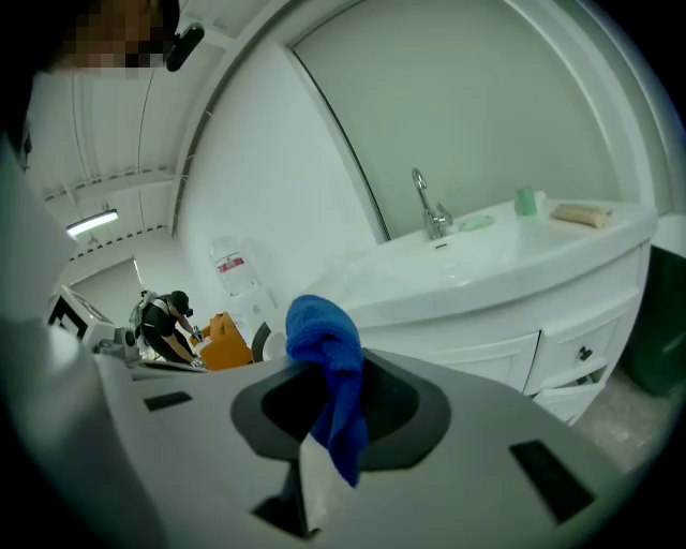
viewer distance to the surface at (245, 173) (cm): 105.3
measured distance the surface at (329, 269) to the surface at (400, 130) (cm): 87.0
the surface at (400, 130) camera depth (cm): 65.9
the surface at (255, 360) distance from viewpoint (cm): 90.6
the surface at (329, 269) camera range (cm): 95.3
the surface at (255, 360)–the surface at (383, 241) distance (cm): 108.7
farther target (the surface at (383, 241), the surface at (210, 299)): surface at (210, 299)
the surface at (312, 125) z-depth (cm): 70.4
